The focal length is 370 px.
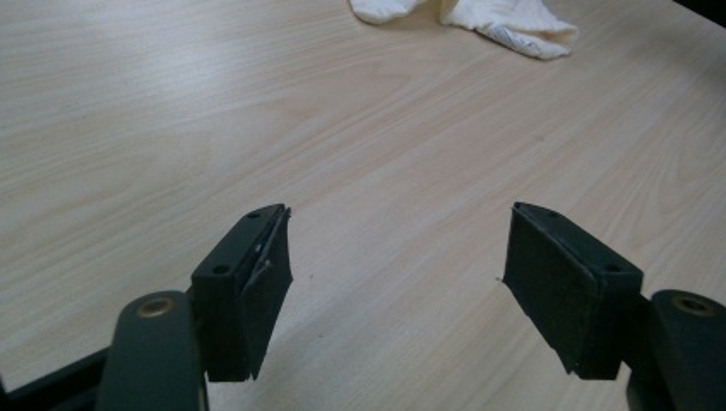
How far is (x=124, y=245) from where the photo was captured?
14.9 cm

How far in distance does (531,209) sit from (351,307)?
0.285 feet

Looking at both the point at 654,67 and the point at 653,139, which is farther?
the point at 654,67

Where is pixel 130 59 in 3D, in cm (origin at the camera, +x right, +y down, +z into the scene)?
(-13.2, -8.3, 20.9)

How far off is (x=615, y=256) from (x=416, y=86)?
0.196 m

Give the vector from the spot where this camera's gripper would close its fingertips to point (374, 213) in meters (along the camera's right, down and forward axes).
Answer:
(-0.004, -0.004, 0.068)

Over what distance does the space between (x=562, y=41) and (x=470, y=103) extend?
145 mm

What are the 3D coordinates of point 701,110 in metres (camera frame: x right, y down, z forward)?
(0.279, -0.079, 0.304)

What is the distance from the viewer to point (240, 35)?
0.790 ft

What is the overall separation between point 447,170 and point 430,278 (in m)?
0.068

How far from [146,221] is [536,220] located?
0.150 m

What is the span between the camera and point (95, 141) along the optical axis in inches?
6.85

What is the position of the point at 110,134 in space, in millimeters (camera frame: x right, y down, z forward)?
(-122, -34, 178)

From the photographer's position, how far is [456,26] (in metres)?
0.305

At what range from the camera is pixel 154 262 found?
0.484 ft

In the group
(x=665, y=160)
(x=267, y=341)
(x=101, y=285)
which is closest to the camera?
(x=267, y=341)

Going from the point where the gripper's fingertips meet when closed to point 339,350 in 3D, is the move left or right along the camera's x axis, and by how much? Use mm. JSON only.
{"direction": "left", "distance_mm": 19}

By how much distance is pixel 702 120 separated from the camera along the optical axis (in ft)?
0.968

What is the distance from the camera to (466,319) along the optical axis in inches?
6.30

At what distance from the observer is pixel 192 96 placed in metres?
0.202

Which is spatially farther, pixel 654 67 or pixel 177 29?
pixel 654 67

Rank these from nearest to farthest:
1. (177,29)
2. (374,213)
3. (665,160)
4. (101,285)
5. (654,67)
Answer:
1. (101,285)
2. (374,213)
3. (177,29)
4. (665,160)
5. (654,67)

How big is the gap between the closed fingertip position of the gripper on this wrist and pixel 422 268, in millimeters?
63

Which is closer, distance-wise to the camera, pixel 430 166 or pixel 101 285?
pixel 101 285

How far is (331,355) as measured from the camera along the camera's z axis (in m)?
0.141

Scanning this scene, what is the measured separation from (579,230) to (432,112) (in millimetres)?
164

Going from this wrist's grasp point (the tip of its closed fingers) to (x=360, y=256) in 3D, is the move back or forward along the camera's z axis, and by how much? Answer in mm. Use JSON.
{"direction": "forward", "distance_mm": 54}
